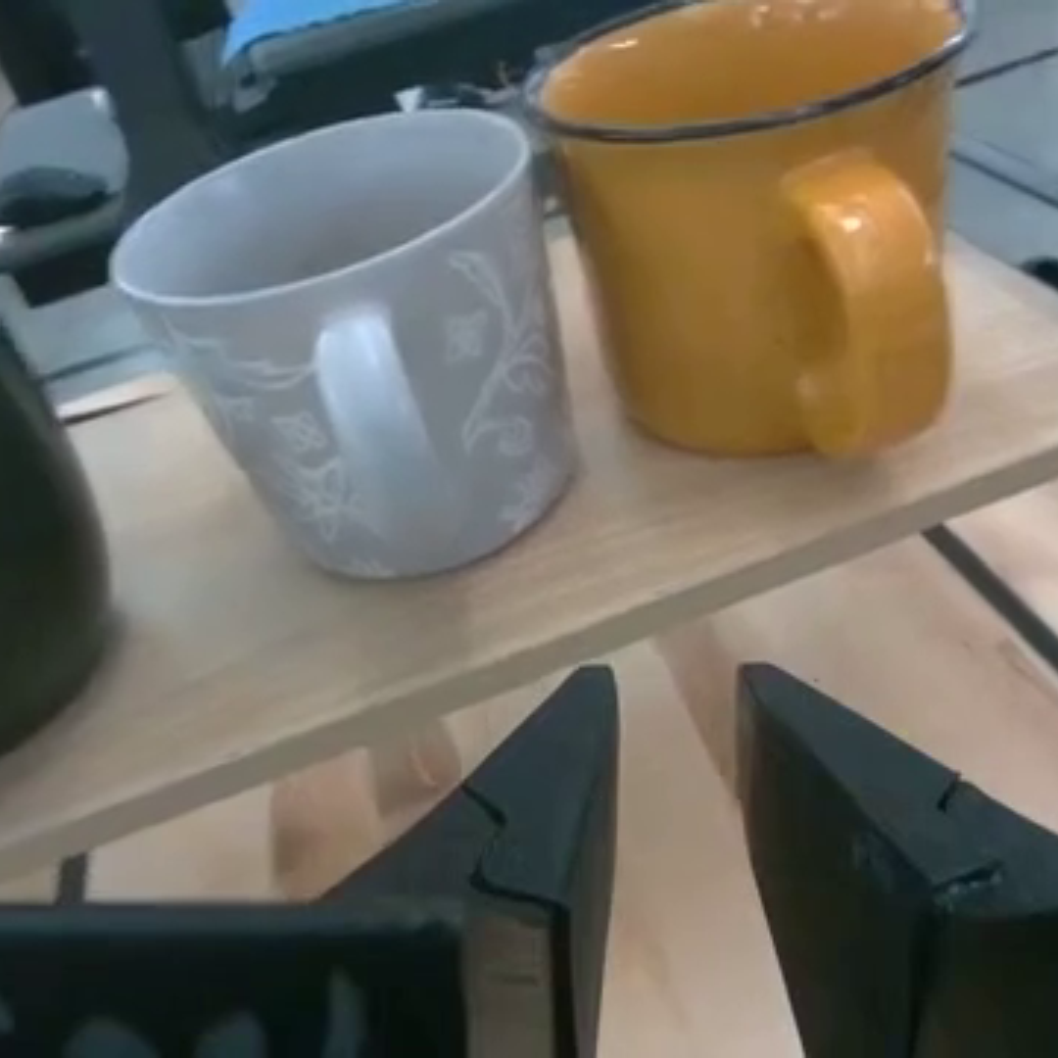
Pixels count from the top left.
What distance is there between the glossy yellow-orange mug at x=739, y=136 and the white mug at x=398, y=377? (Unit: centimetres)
Somewhere around 8.8 cm.
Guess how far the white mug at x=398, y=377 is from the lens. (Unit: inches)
Its depth is about 6.8 in.
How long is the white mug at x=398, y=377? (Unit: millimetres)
Looks like 123 mm.
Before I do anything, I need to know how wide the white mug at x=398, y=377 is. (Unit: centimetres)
Best guess: 8.5 cm.
